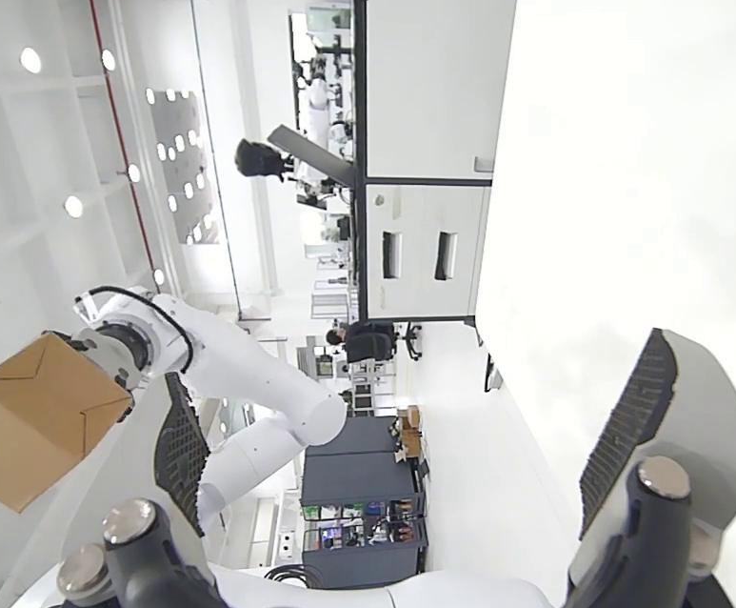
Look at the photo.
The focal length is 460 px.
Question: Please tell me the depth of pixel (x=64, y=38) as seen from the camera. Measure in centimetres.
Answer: 655.9

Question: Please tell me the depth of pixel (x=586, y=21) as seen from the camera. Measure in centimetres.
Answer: 46.3

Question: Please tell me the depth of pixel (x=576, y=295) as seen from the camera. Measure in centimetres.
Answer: 48.7

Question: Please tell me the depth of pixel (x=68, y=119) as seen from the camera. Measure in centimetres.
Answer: 659.5

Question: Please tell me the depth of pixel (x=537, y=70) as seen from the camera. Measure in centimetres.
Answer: 58.0

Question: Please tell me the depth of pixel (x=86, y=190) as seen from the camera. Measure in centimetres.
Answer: 686.2

